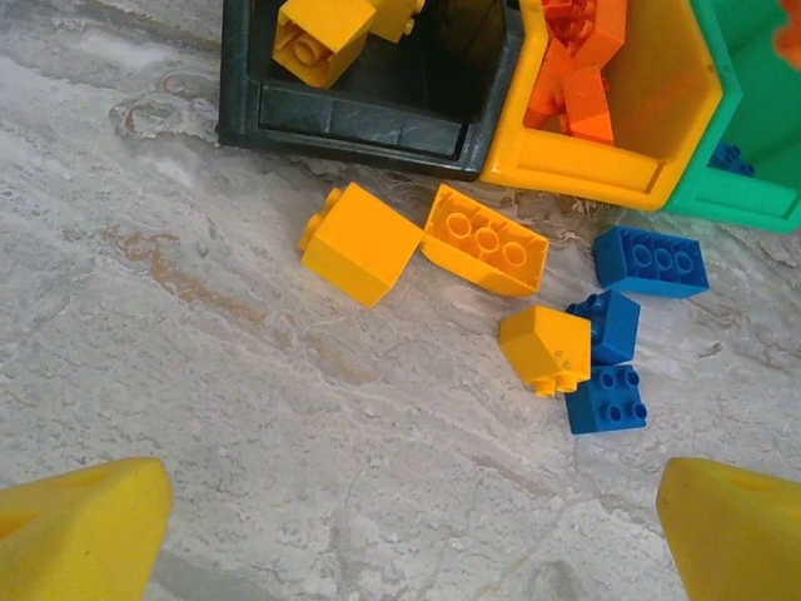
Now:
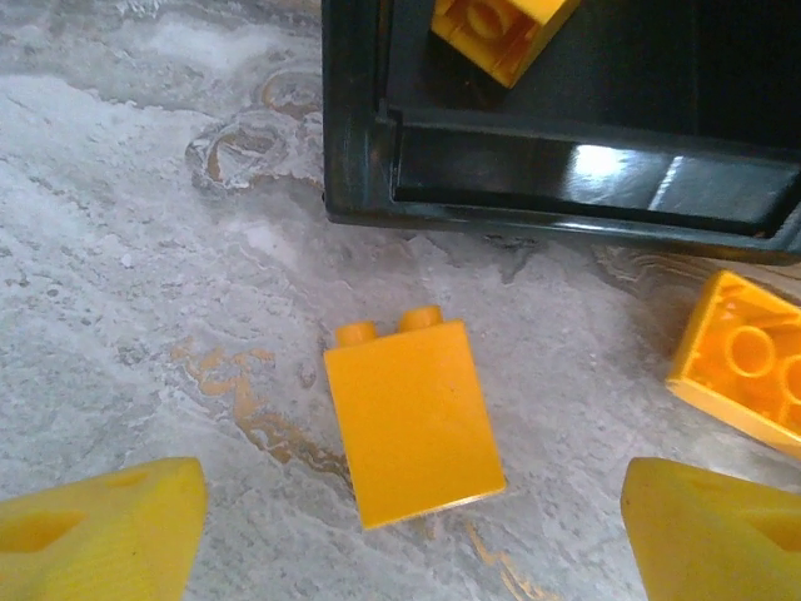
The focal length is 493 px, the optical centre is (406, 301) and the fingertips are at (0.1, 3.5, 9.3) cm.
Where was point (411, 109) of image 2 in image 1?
[268, 80]
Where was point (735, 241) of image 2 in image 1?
[442, 163]
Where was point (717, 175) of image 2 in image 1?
[430, 128]
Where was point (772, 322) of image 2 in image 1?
[470, 213]
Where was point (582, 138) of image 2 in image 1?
[359, 102]
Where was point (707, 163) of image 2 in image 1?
[423, 120]
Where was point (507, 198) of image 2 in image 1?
[324, 134]
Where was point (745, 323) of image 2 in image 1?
[455, 211]
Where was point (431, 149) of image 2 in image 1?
[279, 103]
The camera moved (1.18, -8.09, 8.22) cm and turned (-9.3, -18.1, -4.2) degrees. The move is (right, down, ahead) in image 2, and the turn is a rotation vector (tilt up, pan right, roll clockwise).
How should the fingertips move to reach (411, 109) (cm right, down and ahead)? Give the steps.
Match in image 1: (268, 80)
Lens distortion: small
With the camera's turn undone = (268, 80) rotated by (9.3, 18.1, 4.2) degrees = (443, -20)
Parallax in y = -20 - 109 = -129 px
Pixels from centre = -20 - 301 = -321 px
Depth = (focal length · move down - pixels from centre · move ahead) / parallax = (493 · (-8.09) - (-321) · 8.22) / (-129) = (-3988.37 - (-2638.62)) / (-129) = -1349.75 / (-129) = 10.5 cm
Right of the camera = (x - centre x) · depth / focal length = (411 - 406) · 10.5 / 493 = 0.1 cm
Down from the camera = (y - centre y) · depth / focal length = (109 - 301) · 10.5 / 493 = -4.1 cm
Offset = (right, down, depth) - fingertips = (0.1, -4.1, 10.5) - (0.1, 3.5, 9.3) = (0.0, -7.6, 1.2) cm
If I closed now, would that point be between the fingertips? no
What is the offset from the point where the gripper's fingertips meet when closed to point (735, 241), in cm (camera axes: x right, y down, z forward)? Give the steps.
Match in image 1: (442, 163)
Lens distortion: small
With the camera's turn undone = (442, 163) rotated by (9.3, 18.1, 4.2) degrees = (632, 65)
Parallax in y = 65 - 241 = -176 px
Pixels from centre = 65 - 301 = -236 px
Depth = (focal length · move down - pixels from centre · move ahead) / parallax = (493 · (-8.09) - (-236) · 8.22) / (-176) = (-3988.37 - (-1939.92)) / (-176) = -2048.45 / (-176) = 11.6 cm
Right of the camera = (x - centre x) · depth / focal length = (735 - 406) · 11.6 / 493 = 7.7 cm
Down from the camera = (y - centre y) · depth / focal length = (241 - 301) · 11.6 / 493 = -1.4 cm
Offset = (right, down, depth) - fingertips = (7.7, -1.4, 11.6) - (0.1, 3.5, 9.3) = (7.6, -4.9, 2.3) cm
If I closed now, would that point be between the fingertips? no
